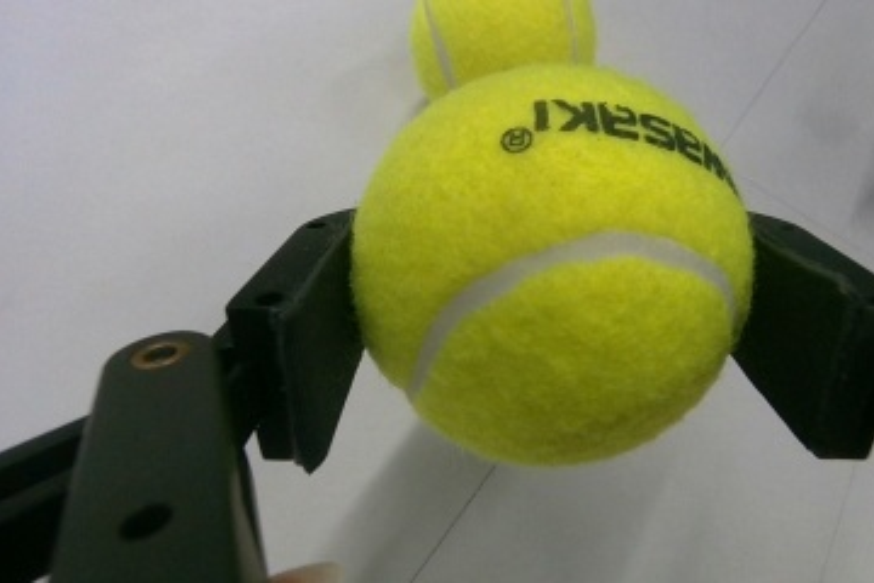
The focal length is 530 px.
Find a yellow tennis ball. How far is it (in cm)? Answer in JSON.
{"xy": [554, 241], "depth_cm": 7.0}
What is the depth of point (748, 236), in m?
0.08
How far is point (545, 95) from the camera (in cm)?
7.9
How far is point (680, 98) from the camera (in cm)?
24.6
